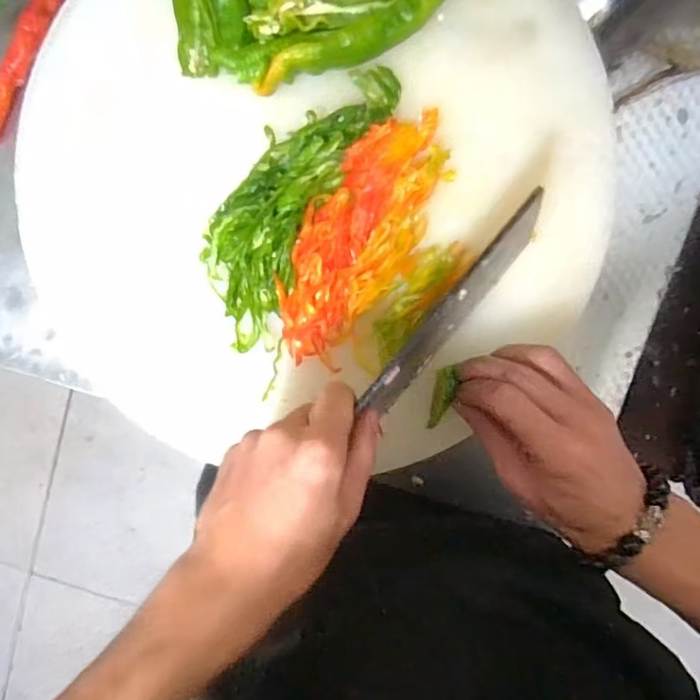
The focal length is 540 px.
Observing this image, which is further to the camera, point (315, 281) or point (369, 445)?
point (315, 281)

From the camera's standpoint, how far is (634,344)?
51.5 cm

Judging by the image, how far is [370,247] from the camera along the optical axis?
369mm

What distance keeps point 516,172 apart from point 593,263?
0.279 ft

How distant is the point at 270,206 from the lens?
36.4cm

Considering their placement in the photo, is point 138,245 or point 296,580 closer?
point 296,580

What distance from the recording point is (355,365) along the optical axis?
1.277 ft

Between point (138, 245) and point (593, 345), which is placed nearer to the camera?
point (138, 245)

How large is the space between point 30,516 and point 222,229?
52.91 inches

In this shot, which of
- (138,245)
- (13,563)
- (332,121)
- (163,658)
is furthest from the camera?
(13,563)

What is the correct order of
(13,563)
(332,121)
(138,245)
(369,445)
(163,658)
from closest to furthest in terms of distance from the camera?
(163,658) < (369,445) < (332,121) < (138,245) < (13,563)

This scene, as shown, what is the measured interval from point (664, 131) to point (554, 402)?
31.6 centimetres

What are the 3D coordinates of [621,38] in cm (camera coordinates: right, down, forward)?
(21.2, -24.7, 45.3)

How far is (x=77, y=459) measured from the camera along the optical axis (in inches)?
53.77

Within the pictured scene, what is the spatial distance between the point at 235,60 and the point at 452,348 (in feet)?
0.81

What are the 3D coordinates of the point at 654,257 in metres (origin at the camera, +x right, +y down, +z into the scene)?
(0.268, -0.082, 0.508)

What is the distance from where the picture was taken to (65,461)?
1349 millimetres

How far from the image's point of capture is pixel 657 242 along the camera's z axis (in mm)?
506

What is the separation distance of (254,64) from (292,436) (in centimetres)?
24.9

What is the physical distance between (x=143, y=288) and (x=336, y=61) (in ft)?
0.79

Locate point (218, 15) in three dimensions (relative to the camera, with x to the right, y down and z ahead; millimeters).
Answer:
(-90, -225, 358)

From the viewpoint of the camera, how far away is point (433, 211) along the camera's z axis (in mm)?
383

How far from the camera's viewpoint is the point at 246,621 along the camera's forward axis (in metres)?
0.25
